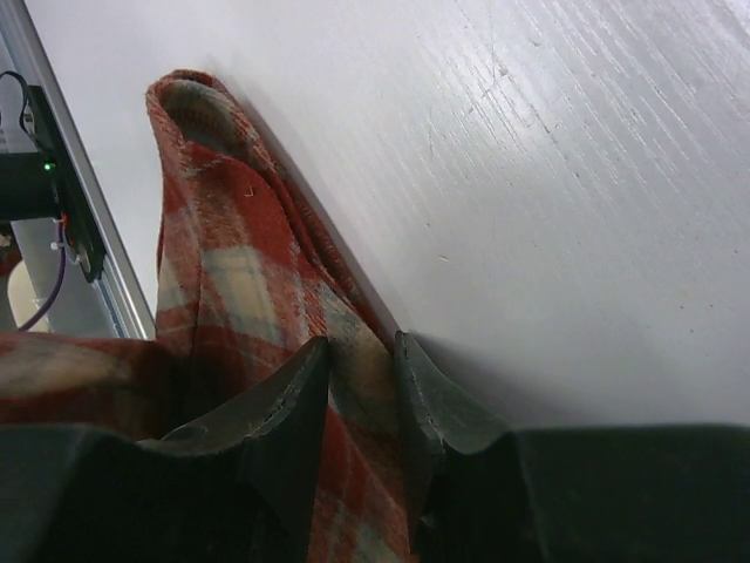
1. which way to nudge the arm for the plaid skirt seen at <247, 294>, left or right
Left.
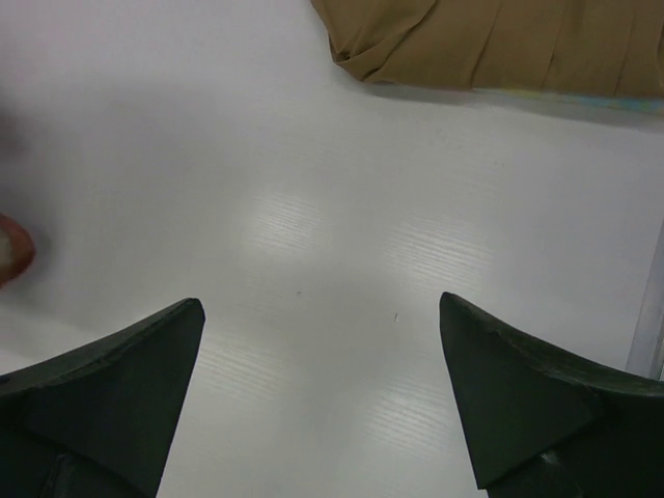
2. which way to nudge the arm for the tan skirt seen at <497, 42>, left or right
Right.
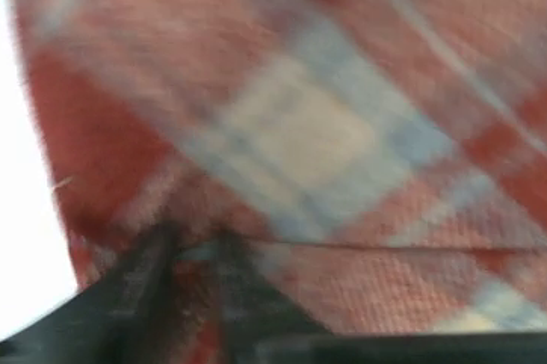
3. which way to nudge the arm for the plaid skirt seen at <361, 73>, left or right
Right.
